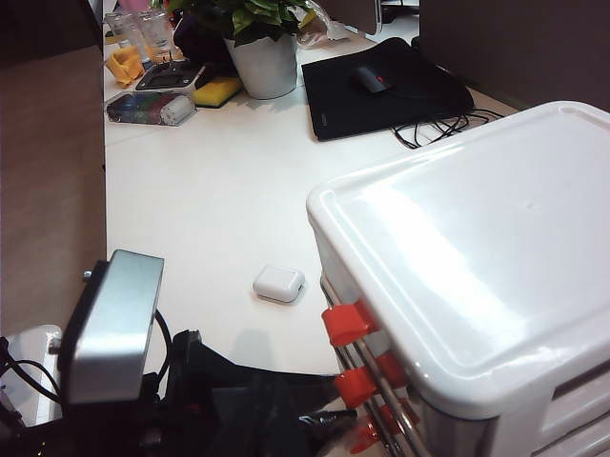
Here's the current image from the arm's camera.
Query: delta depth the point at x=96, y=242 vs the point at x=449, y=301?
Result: Looks like 1.70 m.
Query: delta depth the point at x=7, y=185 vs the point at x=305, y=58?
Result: Looks like 1.31 m.
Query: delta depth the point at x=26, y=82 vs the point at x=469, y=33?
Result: Looks like 3.05 m.
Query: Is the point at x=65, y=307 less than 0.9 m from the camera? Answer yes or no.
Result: no
